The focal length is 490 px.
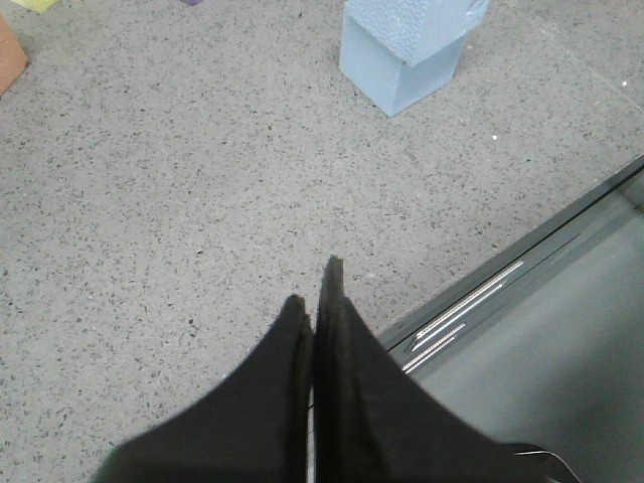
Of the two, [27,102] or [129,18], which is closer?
[27,102]

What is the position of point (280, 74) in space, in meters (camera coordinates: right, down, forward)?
(-0.032, -0.107, 0.367)

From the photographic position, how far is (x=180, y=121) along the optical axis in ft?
1.126

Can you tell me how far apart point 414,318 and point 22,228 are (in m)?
0.239

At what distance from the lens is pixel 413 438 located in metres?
0.064

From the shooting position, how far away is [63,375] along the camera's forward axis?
259mm

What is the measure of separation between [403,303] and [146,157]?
0.625ft

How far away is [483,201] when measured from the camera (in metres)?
0.318

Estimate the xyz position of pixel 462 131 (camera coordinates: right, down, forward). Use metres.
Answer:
(0.097, -0.061, 0.345)

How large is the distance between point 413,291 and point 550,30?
0.847 ft

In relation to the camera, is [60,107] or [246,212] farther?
[60,107]

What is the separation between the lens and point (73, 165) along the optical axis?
32.3cm

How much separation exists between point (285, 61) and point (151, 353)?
22.8 cm

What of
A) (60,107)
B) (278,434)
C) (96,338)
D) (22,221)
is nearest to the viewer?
(278,434)

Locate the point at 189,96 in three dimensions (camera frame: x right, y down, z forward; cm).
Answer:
(-9.5, -8.8, 35.5)

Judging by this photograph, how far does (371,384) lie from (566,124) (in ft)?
1.088

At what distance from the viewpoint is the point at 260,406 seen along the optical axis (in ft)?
0.235

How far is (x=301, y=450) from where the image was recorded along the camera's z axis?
0.081 m

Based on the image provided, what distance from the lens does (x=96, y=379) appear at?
0.258m

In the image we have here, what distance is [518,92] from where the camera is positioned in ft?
1.198

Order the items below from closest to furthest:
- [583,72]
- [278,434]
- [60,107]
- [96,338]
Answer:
[278,434] → [96,338] → [60,107] → [583,72]

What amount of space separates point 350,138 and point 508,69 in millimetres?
139

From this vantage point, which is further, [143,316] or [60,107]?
[60,107]
